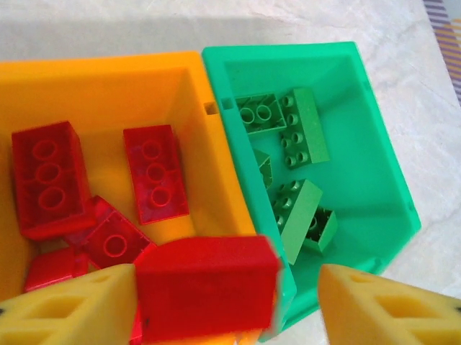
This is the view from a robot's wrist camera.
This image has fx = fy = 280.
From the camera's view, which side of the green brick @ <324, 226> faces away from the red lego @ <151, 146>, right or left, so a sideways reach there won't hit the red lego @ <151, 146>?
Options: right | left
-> right
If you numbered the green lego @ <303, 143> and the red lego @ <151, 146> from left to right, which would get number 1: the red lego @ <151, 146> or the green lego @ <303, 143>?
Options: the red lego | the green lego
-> the red lego
